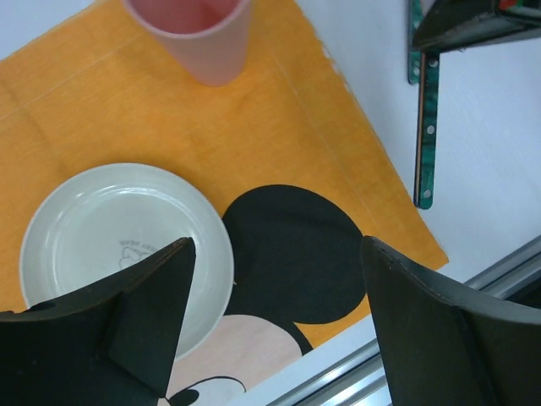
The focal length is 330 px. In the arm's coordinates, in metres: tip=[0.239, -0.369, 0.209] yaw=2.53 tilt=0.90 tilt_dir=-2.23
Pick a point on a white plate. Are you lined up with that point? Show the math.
White plate: pixel (115, 213)
Going straight down, the gripper lands at: (269, 227)
Error right in the image: about -0.155 m
Error up in the image: about 0.015 m
Image right, in the arm's axes = (cos(yaw), sin(yaw)) = (cos(2.53), sin(2.53)) = (-0.819, 0.574)
Image up, in the arm's axes = (-sin(yaw), cos(yaw)) = (-0.574, -0.819)
Move = error right * image right + error up * image up = -0.155 * (-0.819, 0.574) + 0.015 * (-0.574, -0.819) = (0.118, -0.101) m
New position = tip + move = (0.239, -0.369) + (0.118, -0.101) = (0.357, -0.470) m
Length of the move = sqrt(0.118^2 + (-0.101)^2) = 0.155 m
Lined up (within 0.02 m)? 0.155 >= 0.02, so no
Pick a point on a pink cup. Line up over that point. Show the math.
Pink cup: pixel (204, 33)
Going straight down, the gripper lands at: (269, 227)
Error right in the image: about -0.044 m
Error up in the image: about 0.128 m
Image right, in the arm's axes = (cos(yaw), sin(yaw)) = (cos(2.53), sin(2.53)) = (-0.819, 0.574)
Image up, in the arm's axes = (-sin(yaw), cos(yaw)) = (-0.574, -0.819)
Move = error right * image right + error up * image up = -0.044 * (-0.819, 0.574) + 0.128 * (-0.574, -0.819) = (-0.037, -0.130) m
New position = tip + move = (0.239, -0.369) + (-0.037, -0.130) = (0.202, -0.499) m
Length of the move = sqrt((-0.037)^2 + (-0.130)^2) = 0.135 m
Already lined up (within 0.02 m)? 0.135 >= 0.02, so no
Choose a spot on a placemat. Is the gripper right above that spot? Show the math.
Placemat: pixel (95, 95)
Going straight down, the gripper lands at: (269, 227)
Error right in the image: about -0.175 m
Error up in the image: about 0.134 m
Image right, in the arm's axes = (cos(yaw), sin(yaw)) = (cos(2.53), sin(2.53)) = (-0.819, 0.574)
Image up, in the arm's axes = (-sin(yaw), cos(yaw)) = (-0.574, -0.819)
Move = error right * image right + error up * image up = -0.175 * (-0.819, 0.574) + 0.134 * (-0.574, -0.819) = (0.066, -0.210) m
New position = tip + move = (0.239, -0.369) + (0.066, -0.210) = (0.305, -0.579) m
Length of the move = sqrt(0.066^2 + (-0.210)^2) = 0.220 m
Lined up (within 0.02 m)? 0.220 >= 0.02, so no
